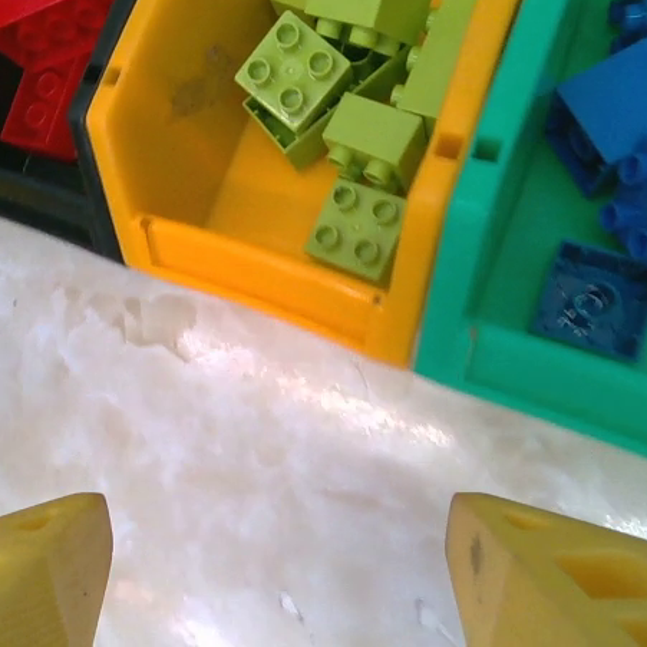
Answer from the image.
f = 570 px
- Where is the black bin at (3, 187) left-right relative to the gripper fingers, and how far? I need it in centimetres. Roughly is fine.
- Left 12 cm
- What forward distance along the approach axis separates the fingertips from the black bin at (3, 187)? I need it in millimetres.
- 182 mm
